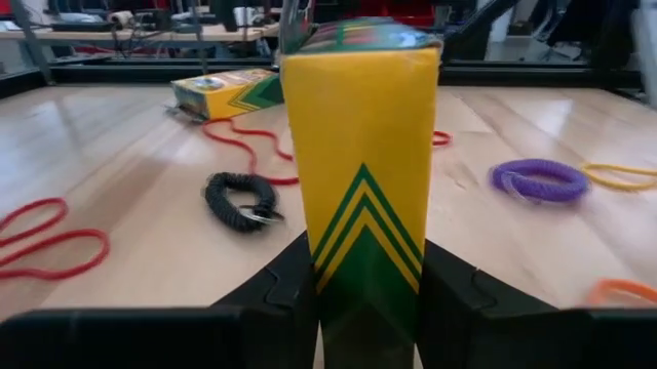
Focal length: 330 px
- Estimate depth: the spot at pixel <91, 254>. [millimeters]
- roughly 154 millimeters
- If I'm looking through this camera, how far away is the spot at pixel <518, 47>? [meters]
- roughly 3.543 meters
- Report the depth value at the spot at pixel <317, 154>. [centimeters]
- roughly 6.3 centimeters
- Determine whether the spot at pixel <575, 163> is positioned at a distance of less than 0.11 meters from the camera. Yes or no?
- no
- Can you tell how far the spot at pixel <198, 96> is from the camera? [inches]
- roughly 12.1 inches
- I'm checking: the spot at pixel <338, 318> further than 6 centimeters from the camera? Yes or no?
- yes
